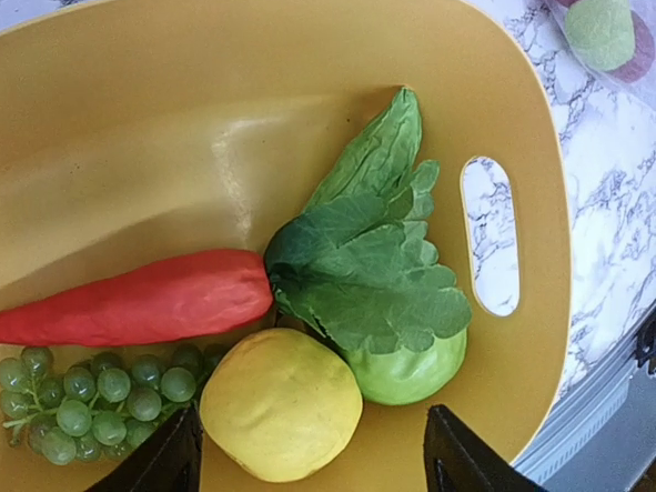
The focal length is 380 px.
Measured along the approach axis, the fingertips are short of the lemon by 3.9 centimetres.
Measured left/right from the fingertips, the lemon sits 1.1 centimetres left.
